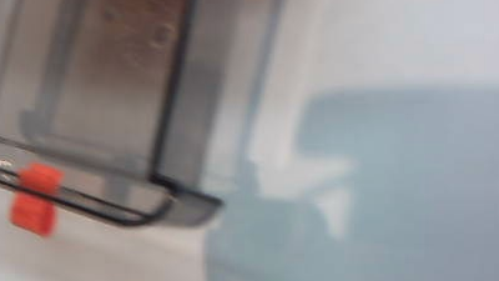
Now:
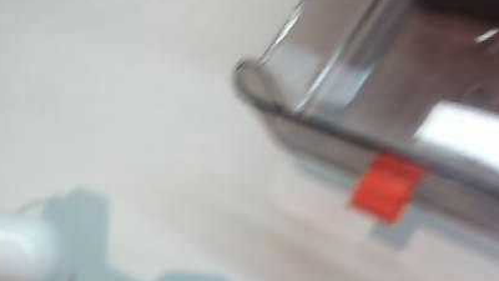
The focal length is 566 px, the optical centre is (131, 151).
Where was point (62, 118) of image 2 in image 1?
out of view
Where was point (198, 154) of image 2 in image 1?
out of view
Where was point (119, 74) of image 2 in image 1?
out of view
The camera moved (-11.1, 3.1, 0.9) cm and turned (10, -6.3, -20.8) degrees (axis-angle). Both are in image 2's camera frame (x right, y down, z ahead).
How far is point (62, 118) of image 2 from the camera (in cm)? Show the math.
Match in image 1: out of view, so can't triangulate
Depth: about 40.3 cm
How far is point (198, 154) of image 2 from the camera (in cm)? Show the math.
Match in image 1: out of view, so can't triangulate
Depth: about 33.2 cm
